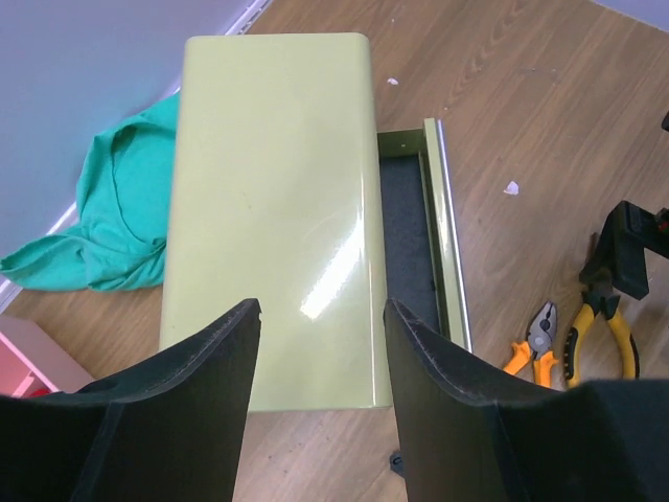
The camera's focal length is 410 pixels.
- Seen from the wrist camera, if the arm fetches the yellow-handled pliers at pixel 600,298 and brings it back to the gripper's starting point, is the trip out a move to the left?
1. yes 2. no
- 2
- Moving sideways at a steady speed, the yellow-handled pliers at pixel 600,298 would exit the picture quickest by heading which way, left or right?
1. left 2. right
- 2
